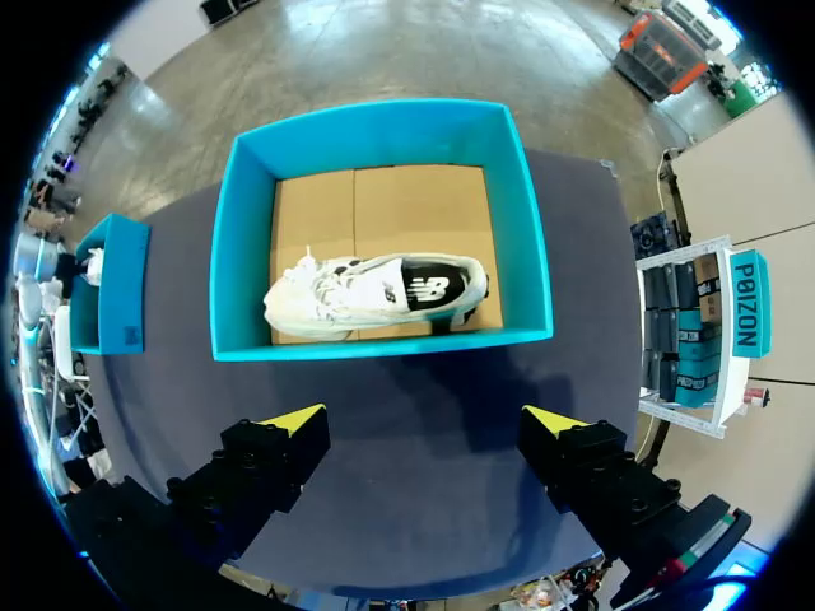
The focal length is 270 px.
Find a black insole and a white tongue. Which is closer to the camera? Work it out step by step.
Black insole: at (434, 285), depth: about 33.4 cm
White tongue: at (377, 289), depth: about 27.2 cm
Comparison: 27.2 < 33.4
Closer: white tongue
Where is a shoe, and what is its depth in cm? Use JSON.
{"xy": [326, 299], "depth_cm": 28.6}
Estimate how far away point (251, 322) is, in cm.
31.4
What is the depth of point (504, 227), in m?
0.34
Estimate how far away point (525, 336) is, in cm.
25.1
